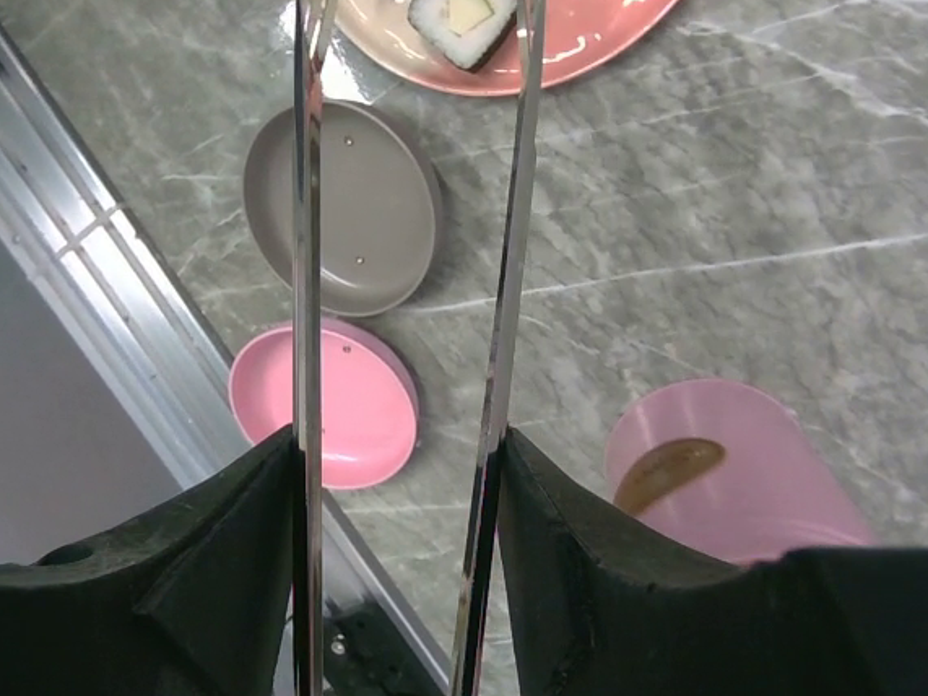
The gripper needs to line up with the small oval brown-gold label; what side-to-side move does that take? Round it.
Right: 0.11 m.

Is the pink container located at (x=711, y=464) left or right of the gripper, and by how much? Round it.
Right: 0.12 m.

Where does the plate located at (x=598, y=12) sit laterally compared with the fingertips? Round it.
Right: 0.08 m.

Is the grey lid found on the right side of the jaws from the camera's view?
No.

